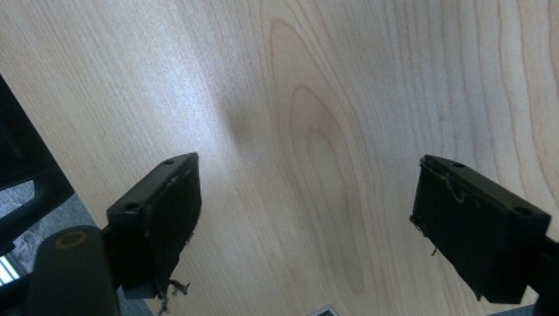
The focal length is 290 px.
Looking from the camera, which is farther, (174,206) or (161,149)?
(161,149)

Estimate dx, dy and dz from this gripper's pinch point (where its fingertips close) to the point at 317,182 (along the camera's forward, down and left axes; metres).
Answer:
(0.030, 0.004, -0.010)

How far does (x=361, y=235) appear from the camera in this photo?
15.3 centimetres

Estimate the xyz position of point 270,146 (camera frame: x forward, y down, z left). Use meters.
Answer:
(0.137, -0.006, 0.004)

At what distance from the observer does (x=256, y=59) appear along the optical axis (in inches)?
4.90

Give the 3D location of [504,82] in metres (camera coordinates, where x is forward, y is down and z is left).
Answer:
(0.128, -0.035, -0.102)

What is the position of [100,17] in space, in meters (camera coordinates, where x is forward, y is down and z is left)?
(0.119, -0.059, 0.074)

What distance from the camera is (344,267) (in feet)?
0.52

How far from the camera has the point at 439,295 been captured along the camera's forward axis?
0.544 ft

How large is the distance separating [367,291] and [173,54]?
161mm

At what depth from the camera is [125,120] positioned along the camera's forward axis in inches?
5.22

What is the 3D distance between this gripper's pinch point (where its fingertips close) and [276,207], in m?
0.04

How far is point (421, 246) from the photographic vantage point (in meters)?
0.15

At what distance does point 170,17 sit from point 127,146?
0.06 metres

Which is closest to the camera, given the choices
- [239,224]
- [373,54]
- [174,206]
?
[174,206]

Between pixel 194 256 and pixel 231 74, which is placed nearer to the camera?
pixel 231 74

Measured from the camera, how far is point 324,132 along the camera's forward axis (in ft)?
0.44

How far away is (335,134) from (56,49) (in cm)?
12.9

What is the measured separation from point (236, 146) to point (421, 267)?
0.12 meters

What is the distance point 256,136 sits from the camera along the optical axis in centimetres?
13.5

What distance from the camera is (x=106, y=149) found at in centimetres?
13.7

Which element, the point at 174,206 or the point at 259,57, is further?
the point at 259,57

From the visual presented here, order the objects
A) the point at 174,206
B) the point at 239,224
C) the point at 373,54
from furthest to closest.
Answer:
the point at 239,224
the point at 373,54
the point at 174,206

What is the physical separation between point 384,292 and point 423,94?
0.371 feet

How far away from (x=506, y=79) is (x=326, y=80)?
8.1cm

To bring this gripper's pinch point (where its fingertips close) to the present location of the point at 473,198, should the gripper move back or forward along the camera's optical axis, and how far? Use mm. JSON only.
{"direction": "back", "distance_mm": 40}

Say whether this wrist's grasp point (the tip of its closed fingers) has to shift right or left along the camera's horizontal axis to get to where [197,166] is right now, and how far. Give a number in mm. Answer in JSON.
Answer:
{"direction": "left", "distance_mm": 37}
